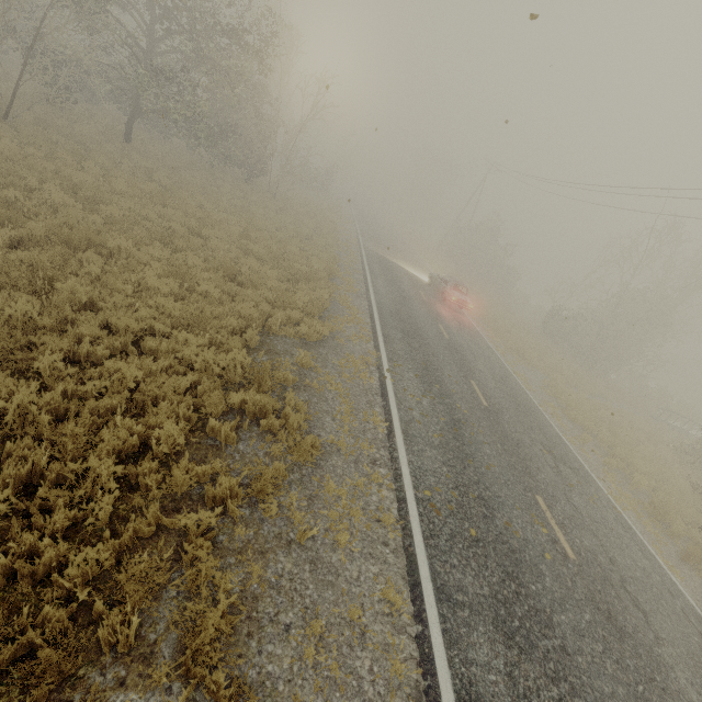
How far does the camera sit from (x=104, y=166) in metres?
14.1

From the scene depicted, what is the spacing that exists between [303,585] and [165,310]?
20.2ft

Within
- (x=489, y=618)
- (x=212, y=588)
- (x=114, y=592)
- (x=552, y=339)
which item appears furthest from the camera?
(x=552, y=339)

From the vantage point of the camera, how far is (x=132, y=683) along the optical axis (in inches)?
126

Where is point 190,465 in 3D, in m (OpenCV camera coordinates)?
(-2.29, 1.64, 5.01)

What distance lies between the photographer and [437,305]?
2031 centimetres

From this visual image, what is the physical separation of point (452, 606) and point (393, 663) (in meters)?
1.28

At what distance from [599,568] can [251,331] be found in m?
9.05

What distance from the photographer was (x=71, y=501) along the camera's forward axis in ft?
14.2

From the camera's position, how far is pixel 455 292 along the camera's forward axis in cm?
2144

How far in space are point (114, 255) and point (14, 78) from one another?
2002 cm

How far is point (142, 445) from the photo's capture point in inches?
210

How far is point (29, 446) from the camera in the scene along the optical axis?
436 cm

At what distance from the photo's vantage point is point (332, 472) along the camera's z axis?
6.40m

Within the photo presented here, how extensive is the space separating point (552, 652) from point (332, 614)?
338 centimetres

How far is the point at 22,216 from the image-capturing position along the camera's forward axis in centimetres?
850

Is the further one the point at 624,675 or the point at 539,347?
the point at 539,347

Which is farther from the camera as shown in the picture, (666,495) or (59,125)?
(59,125)

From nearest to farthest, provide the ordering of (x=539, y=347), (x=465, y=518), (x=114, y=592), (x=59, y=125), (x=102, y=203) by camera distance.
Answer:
(x=114, y=592) → (x=465, y=518) → (x=102, y=203) → (x=59, y=125) → (x=539, y=347)

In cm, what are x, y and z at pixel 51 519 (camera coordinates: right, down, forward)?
(-336, 189, 393)

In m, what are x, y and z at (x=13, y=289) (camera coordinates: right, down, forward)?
(-6.08, -1.12, 6.33)

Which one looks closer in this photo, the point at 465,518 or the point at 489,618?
the point at 489,618
